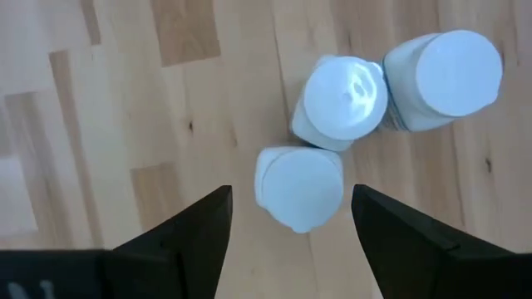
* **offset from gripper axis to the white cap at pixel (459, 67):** Right by 76 millimeters, then up by 49 millimeters
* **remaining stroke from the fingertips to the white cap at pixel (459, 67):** 32 millimeters
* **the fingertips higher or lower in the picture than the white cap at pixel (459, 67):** Lower
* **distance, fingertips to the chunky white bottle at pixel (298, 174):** 17 millimeters
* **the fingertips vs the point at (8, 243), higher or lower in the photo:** Higher
